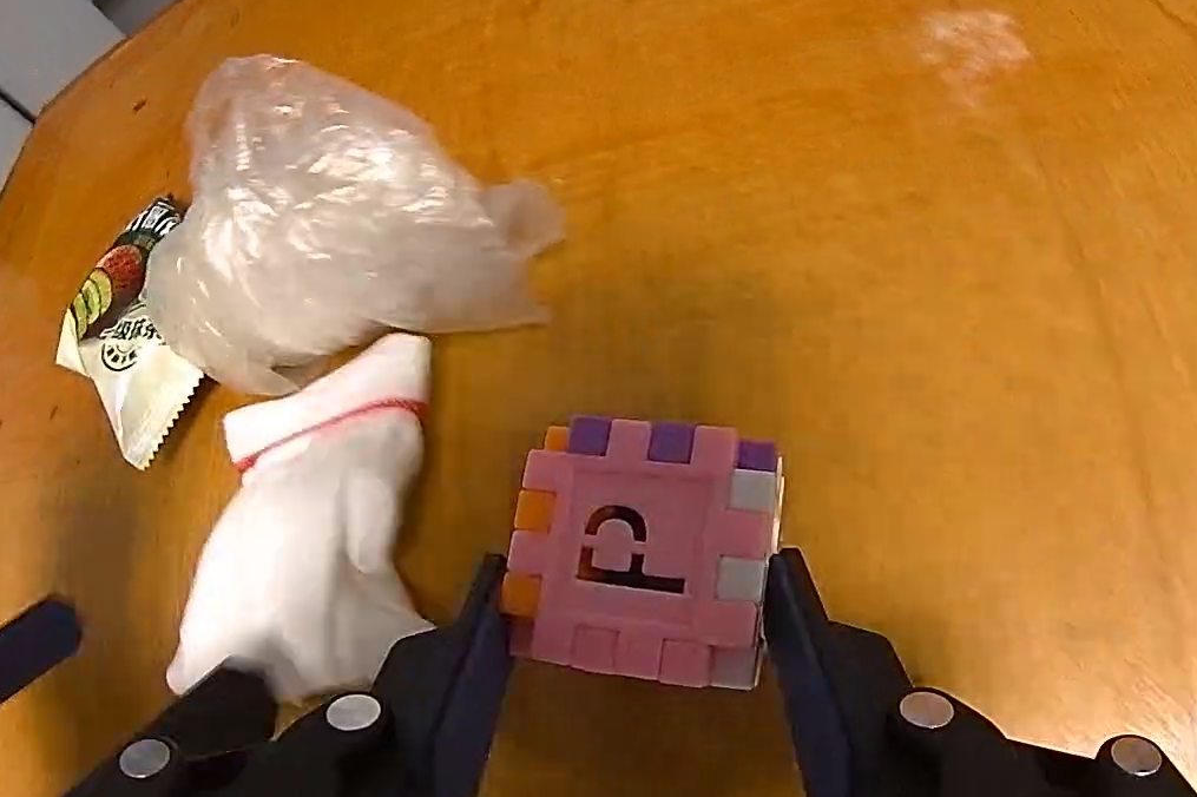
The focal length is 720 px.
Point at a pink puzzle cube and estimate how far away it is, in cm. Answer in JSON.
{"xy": [644, 534], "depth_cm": 11.1}
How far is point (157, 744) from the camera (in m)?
0.062
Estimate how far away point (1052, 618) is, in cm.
11.5
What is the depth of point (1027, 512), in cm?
12.4
